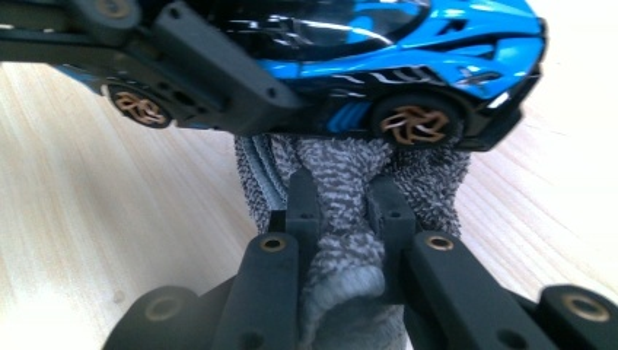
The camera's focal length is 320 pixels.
(1) Is the bronze-spoked wheel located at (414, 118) narrow enough to fit in the gripper, which opens to 0.92 cm?
a. Yes
b. No
Solution: b.
(2) In the image, should the grey knitted cloth located at (346, 321) move up or down to reach the car?
a. down
b. up
Solution: b.
(3) Tell me whether the grey knitted cloth located at (346, 321) needs to go down or up in the image to reach the bronze-spoked wheel.
a. down
b. up
Solution: b.
